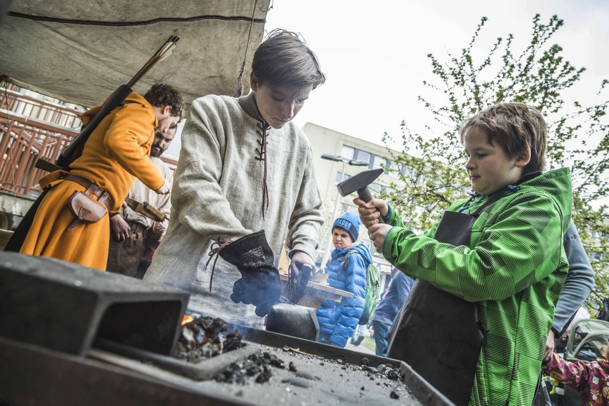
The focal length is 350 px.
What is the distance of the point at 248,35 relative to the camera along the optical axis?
11.5ft

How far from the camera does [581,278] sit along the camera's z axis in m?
2.72

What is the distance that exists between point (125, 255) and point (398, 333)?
2.87 m

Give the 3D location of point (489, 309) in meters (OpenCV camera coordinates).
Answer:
(0.86, 0.50, 1.64)

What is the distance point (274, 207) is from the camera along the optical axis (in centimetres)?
212

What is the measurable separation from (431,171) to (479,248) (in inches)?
257

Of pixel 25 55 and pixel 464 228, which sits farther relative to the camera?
pixel 25 55

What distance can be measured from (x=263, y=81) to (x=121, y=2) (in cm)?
175

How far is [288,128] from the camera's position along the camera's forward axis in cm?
238

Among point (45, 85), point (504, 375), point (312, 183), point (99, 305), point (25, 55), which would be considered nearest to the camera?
point (99, 305)

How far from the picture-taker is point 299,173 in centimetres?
234

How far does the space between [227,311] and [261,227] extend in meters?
0.49

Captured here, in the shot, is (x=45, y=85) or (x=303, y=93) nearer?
(x=303, y=93)

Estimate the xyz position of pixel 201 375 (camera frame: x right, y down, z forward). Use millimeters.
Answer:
(-254, 427, 874)

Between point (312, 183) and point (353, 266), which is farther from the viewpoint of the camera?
point (353, 266)

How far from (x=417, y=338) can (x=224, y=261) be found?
1.06 metres

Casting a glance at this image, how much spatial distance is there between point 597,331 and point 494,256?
428 centimetres

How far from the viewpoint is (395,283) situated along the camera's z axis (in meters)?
5.81

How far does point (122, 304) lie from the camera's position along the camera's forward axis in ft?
3.35

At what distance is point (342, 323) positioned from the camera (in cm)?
439

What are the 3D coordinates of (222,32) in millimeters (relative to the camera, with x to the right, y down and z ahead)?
(-797, -1662, 3451)

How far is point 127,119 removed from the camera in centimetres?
251

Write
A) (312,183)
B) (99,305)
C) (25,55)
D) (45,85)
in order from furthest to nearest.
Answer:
1. (45,85)
2. (25,55)
3. (312,183)
4. (99,305)
